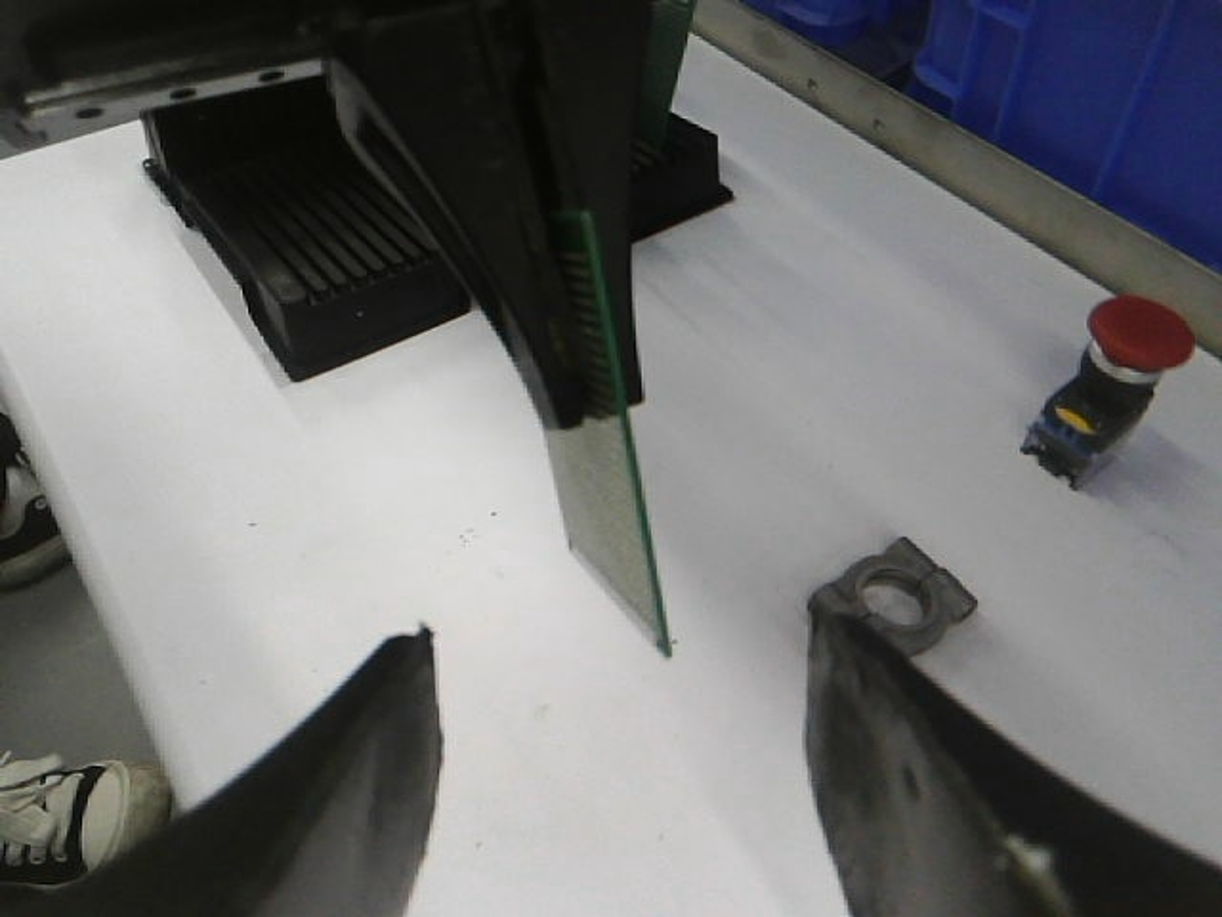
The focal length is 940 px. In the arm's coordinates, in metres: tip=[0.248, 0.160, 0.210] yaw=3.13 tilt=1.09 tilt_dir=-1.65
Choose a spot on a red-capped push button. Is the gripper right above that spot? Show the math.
Red-capped push button: pixel (1138, 333)
Spot straight below the gripper: below the picture
Error right in the picture ≈ 0.216 m
Error up in the picture ≈ 0.216 m
Picture right, in the arm's axes = (cos(yaw), sin(yaw)) = (cos(3.13), sin(3.13)) = (-1.000, 0.012)
Picture up, in the arm's axes = (-sin(yaw), cos(yaw)) = (-0.012, -1.000)
Move = error right * picture right + error up * picture up = 0.216 * (-1.000, 0.012) + 0.216 * (-0.012, -1.000) = (-0.219, -0.213) m
Goal = tip + move = (0.248, 0.160) + (-0.219, -0.213) = (0.029, -0.053) m
Length of the move = sqrt((-0.219)^2 + (-0.213)^2) = 0.305 m
Lined up (within 0.02 m)? 0.305 >= 0.02, so no
